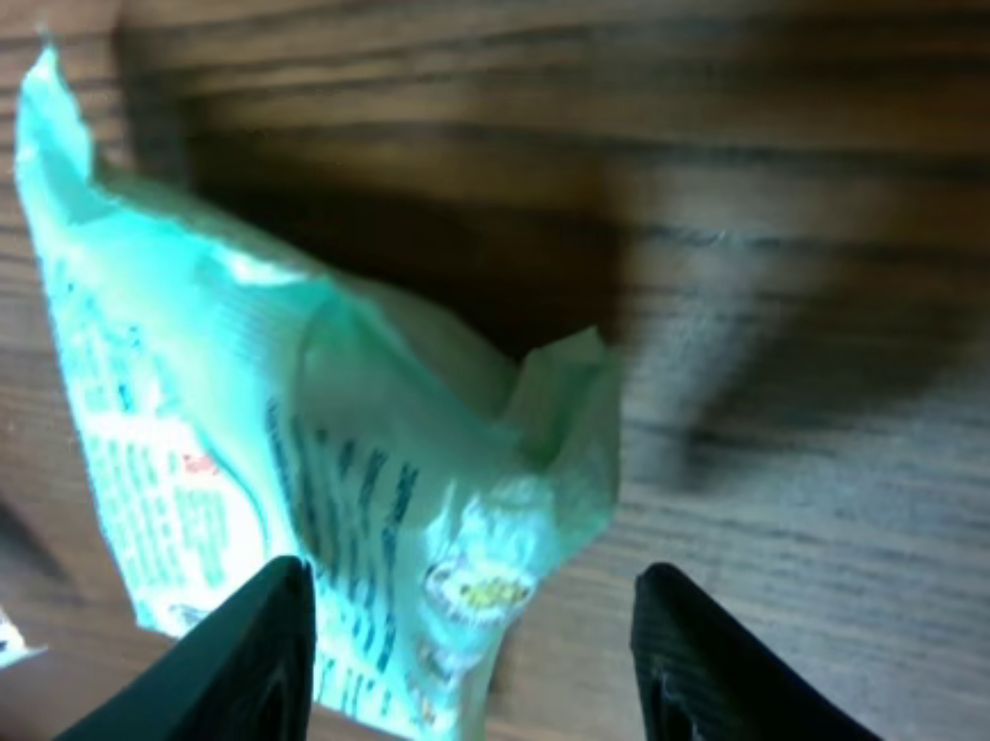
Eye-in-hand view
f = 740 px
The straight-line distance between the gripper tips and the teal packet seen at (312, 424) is 3 cm.
